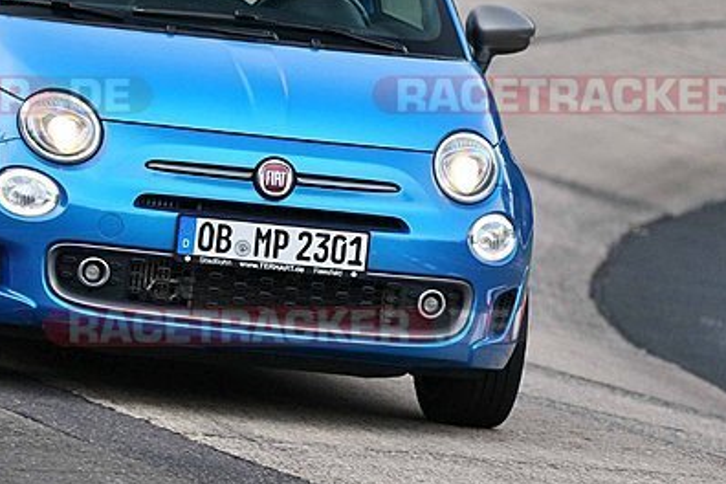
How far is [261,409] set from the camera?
56.5 feet

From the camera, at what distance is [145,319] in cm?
1623

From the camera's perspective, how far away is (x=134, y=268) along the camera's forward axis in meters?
16.2

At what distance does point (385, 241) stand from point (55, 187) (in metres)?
1.00

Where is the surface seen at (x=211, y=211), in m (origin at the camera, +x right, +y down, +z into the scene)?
(-0.44, -0.09, 16.18)

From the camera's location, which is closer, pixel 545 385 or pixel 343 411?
pixel 343 411

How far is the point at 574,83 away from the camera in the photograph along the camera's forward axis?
38545mm

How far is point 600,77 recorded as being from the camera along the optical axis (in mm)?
38922

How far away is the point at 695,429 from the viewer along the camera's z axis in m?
20.0

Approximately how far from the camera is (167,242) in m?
16.2

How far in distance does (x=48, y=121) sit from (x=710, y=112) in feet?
74.6

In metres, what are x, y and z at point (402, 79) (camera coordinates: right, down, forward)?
(0.12, -0.50, 17.28)

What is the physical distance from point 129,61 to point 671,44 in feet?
81.5

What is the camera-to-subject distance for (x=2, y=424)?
1536 centimetres

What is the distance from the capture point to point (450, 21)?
60.5 ft

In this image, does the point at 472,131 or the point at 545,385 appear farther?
the point at 545,385

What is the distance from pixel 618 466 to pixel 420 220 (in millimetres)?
949

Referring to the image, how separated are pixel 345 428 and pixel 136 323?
100 centimetres

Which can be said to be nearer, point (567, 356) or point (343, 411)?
point (343, 411)

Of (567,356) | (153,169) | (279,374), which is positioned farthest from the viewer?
(567,356)

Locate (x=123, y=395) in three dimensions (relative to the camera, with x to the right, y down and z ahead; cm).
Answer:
(-73, 46, 1688)

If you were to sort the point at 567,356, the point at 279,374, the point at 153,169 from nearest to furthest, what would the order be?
the point at 153,169, the point at 279,374, the point at 567,356

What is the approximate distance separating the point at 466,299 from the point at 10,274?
146 centimetres
